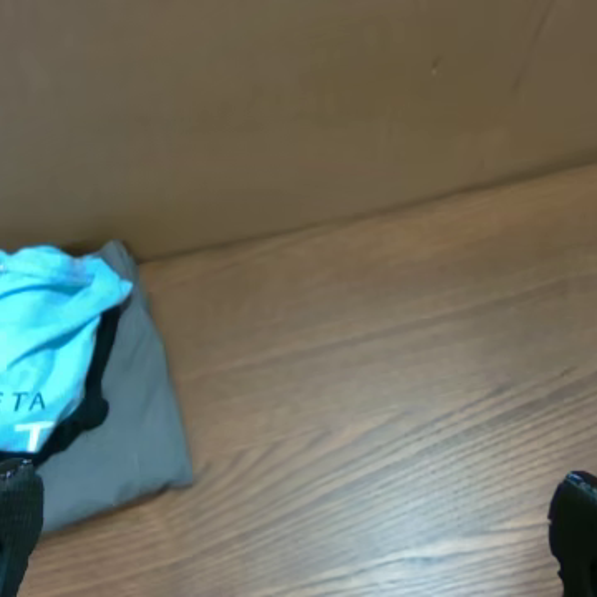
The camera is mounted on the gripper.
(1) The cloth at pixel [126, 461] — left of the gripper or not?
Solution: yes
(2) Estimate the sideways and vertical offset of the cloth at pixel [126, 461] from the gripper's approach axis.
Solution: It's 5.8 inches left and 9.9 inches down in the gripper's frame.
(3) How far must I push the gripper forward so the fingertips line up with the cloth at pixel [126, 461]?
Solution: 10.9 inches or so.
